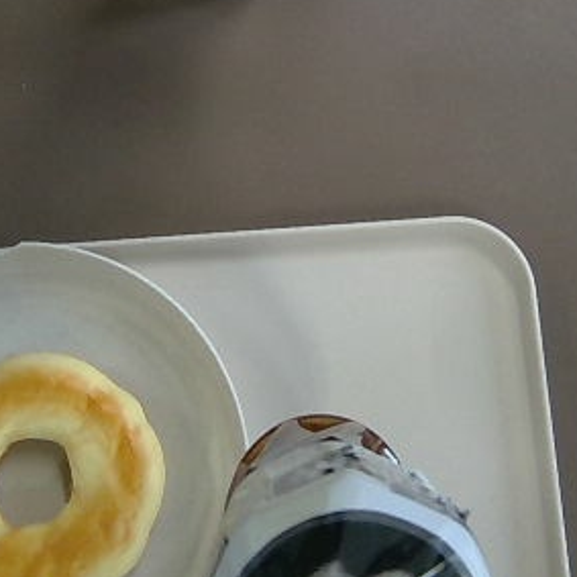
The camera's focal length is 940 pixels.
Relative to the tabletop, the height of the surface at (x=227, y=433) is 1.6 cm.
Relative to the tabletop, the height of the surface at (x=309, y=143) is 0.0 cm.
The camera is 43.0 cm above the tabletop.
